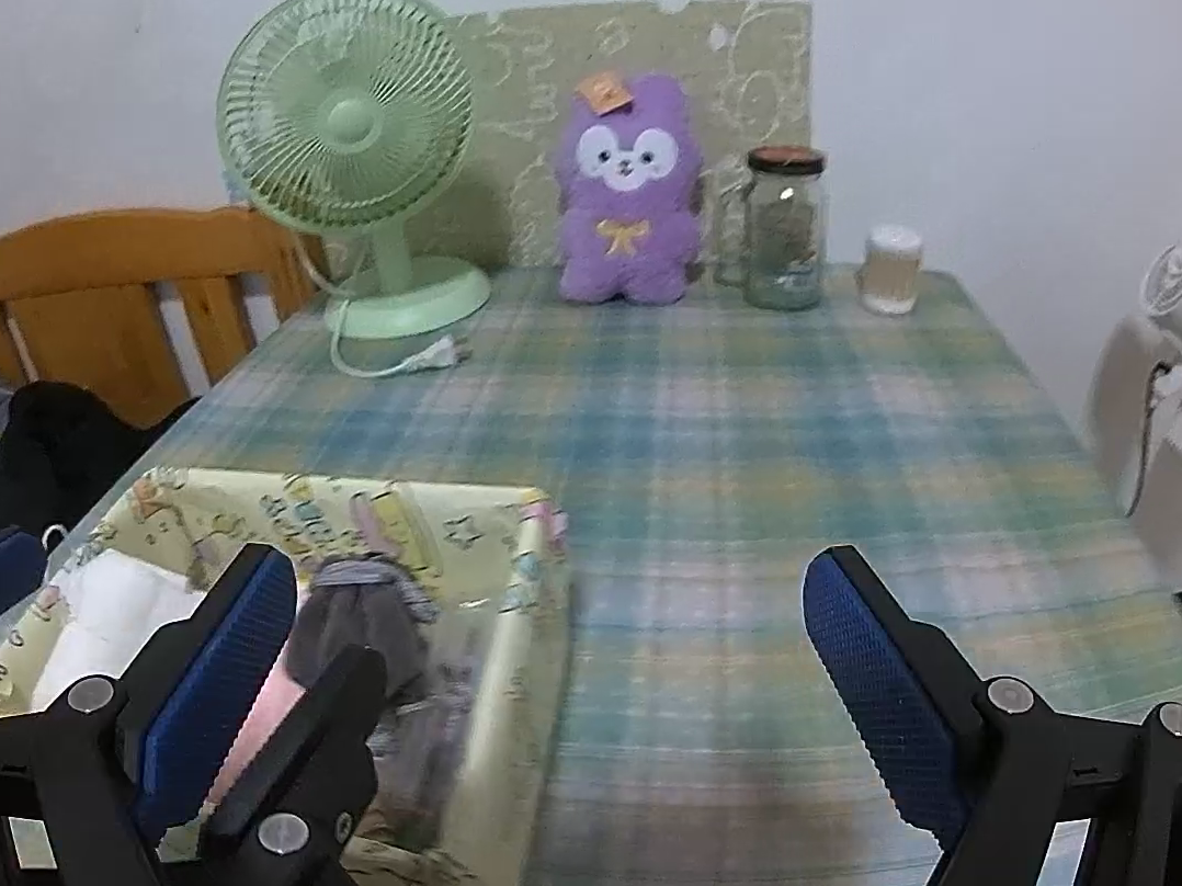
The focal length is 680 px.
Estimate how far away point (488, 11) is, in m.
0.621
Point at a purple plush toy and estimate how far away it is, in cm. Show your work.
Location: (629, 168)
Edge pixels: (561, 189), (693, 189)
Span in pixels = 693 − 561 = 132 px
Real span ≈ 12.4 cm
Distance = focal length × real span / span in pixels = 680 × 12.4 / 132 = 63.9 cm
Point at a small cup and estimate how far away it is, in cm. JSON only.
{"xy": [891, 248], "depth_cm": 54.7}
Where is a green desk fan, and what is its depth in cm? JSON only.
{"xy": [343, 94], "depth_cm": 47.8}
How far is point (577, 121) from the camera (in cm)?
62.0
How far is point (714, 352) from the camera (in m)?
0.540
